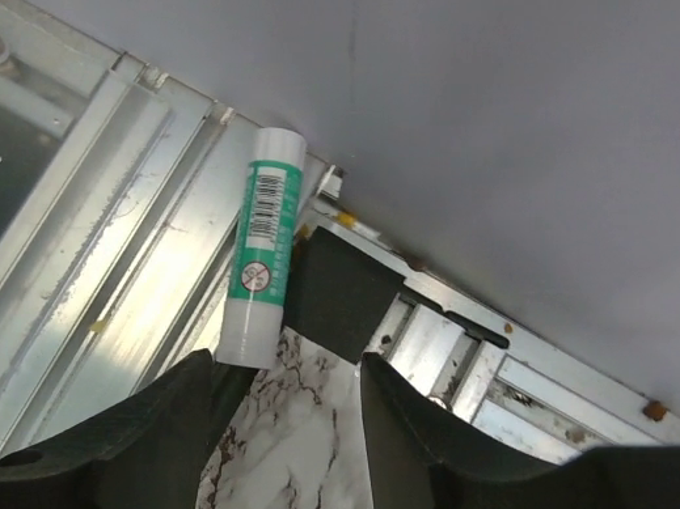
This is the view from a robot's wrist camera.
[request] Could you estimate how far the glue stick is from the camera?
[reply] approx. 0.17 metres
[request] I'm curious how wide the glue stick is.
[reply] approx. 0.02 metres
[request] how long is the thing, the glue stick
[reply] approx. 0.08 metres
